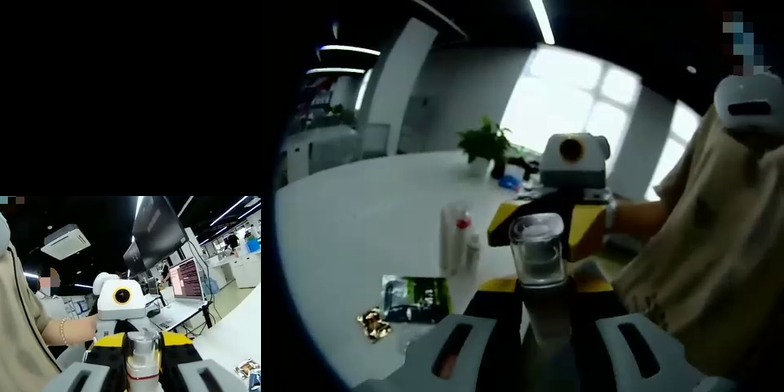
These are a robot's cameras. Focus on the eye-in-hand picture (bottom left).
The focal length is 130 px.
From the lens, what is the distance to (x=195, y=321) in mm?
1992

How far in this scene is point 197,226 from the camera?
13.521 feet

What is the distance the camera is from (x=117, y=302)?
194 mm

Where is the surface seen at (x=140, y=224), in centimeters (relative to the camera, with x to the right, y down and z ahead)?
(5.8, -44.5, 73.7)

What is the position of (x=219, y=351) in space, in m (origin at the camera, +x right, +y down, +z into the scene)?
(0.316, 0.229, 0.351)

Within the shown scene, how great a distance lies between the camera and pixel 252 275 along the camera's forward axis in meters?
1.672

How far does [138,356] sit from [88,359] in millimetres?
41

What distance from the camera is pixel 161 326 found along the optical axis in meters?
0.602

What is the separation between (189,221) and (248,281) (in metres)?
3.129

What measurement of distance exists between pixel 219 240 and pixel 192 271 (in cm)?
518.2

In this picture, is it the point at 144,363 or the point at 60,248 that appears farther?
the point at 60,248

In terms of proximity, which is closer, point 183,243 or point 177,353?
point 177,353

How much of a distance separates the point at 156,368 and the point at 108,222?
3.001 metres

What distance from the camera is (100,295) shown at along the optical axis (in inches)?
7.70

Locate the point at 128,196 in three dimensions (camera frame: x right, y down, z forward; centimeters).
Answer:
(-8.8, -179.7, 186.7)

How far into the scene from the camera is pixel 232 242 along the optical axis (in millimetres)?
2606

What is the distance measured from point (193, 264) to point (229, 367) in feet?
1.605

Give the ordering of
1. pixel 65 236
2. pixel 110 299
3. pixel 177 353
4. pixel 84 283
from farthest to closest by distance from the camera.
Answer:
pixel 84 283
pixel 65 236
pixel 110 299
pixel 177 353

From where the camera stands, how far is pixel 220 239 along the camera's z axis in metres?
3.941

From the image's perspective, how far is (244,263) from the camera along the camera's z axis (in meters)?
1.765

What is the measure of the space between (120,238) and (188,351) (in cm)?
372.5

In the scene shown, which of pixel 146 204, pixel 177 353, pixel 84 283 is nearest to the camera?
pixel 177 353

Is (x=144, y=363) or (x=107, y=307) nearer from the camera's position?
(x=144, y=363)
